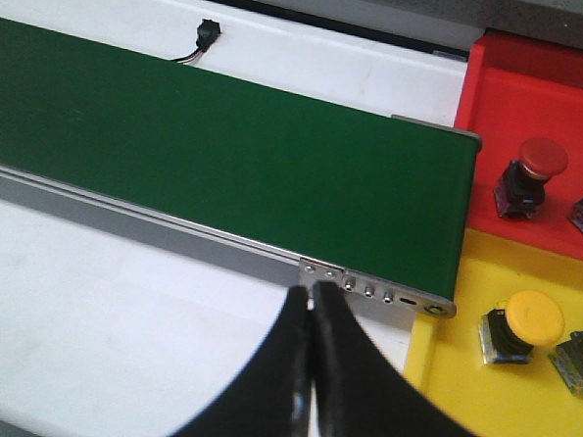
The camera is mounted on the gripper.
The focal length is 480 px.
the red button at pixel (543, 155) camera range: 38 cm
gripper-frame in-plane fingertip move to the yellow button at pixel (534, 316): 14 cm right and 12 cm down
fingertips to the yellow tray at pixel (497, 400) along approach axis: 18 cm
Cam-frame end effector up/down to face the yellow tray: down
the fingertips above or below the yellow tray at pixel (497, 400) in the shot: above
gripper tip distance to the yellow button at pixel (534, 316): 25 cm
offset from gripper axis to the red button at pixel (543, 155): 18 cm right and 4 cm down
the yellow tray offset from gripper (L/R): 13 cm right
